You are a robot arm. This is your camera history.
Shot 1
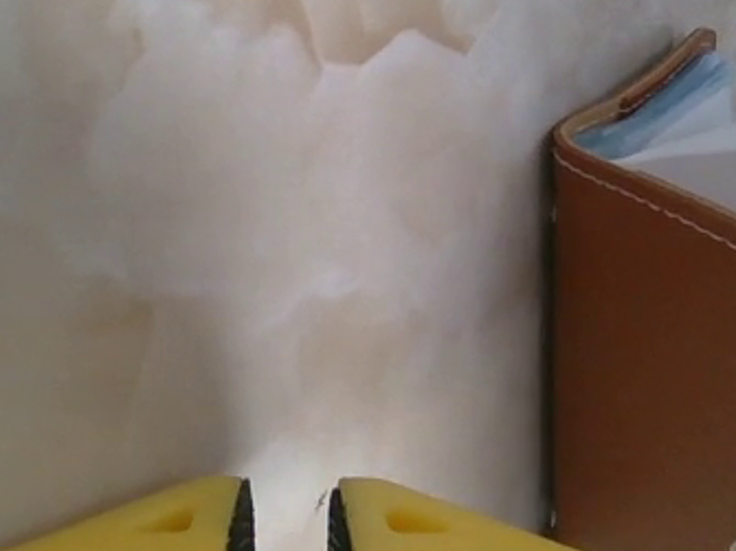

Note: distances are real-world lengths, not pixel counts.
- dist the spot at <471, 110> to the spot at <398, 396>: 44 mm
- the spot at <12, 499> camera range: 75 mm
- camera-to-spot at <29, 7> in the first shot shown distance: 65 mm
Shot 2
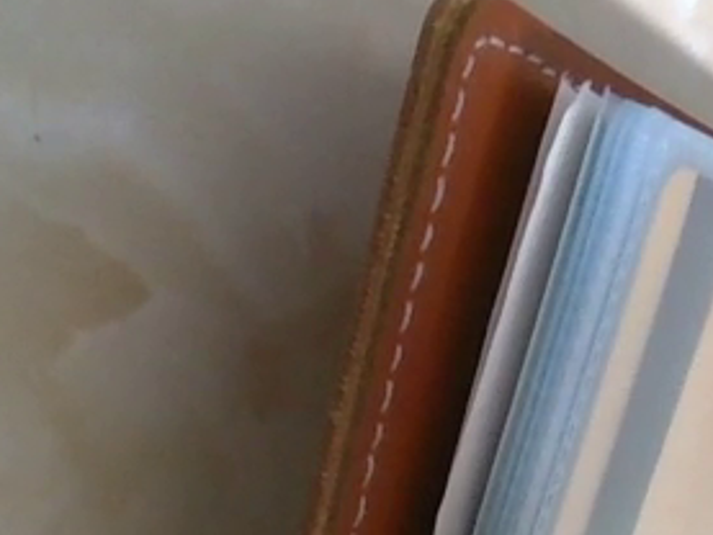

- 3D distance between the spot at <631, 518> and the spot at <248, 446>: 37 mm
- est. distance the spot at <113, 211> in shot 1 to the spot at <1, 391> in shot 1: 18 mm
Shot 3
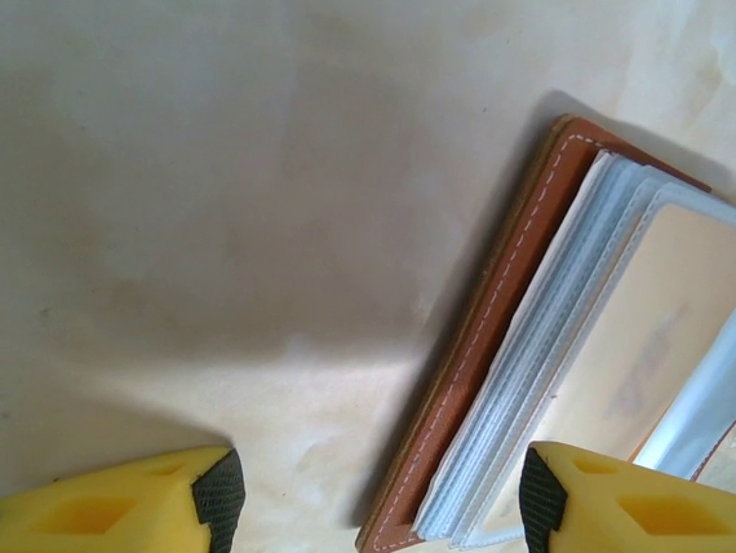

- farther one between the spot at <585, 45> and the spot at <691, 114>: The spot at <691, 114>
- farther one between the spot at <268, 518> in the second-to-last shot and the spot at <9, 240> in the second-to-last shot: The spot at <268, 518> in the second-to-last shot
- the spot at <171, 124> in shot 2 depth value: 83 mm
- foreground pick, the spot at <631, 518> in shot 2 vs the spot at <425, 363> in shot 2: The spot at <425, 363> in shot 2
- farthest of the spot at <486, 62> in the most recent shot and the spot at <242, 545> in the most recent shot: The spot at <242, 545> in the most recent shot
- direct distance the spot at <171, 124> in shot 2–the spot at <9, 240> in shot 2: 16 mm
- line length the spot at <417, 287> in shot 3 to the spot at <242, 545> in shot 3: 65 mm
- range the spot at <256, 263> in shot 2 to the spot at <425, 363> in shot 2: 24 mm
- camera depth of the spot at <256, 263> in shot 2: 91 mm
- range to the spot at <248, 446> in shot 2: 95 mm
